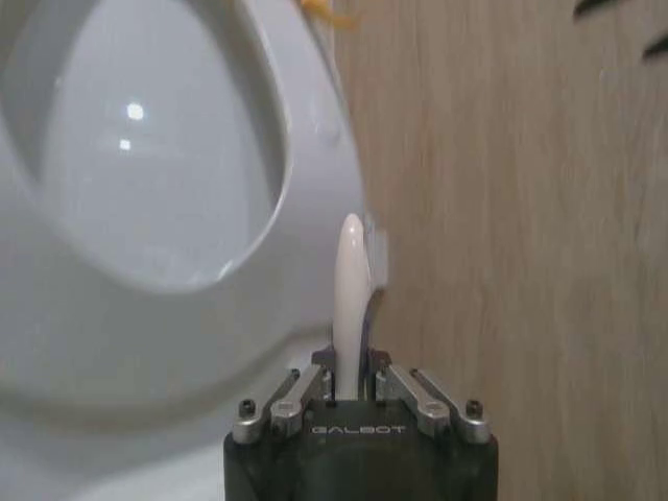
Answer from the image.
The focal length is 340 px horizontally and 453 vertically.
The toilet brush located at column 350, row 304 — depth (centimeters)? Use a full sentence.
Looking through the camera, the toilet brush located at column 350, row 304 is about 18.4cm away.

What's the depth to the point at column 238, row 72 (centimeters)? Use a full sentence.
The point at column 238, row 72 lies at roughly 39.2cm from the camera.

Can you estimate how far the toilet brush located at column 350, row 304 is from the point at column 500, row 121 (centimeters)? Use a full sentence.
The point at column 500, row 121 and the toilet brush located at column 350, row 304 are 53.8cm apart.

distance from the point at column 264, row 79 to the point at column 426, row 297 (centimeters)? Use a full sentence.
The point at column 426, row 297 lies at a distance from the point at column 264, row 79 of about 48.5cm.

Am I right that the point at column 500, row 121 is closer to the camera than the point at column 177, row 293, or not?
no

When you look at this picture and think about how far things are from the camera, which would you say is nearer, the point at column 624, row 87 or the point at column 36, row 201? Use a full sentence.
Out of the point at column 624, row 87 and the point at column 36, row 201, closest to the camera is the point at column 36, row 201.

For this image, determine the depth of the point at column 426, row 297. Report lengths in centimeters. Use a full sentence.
From where the picture was taken, the point at column 426, row 297 is about 71.4cm away.

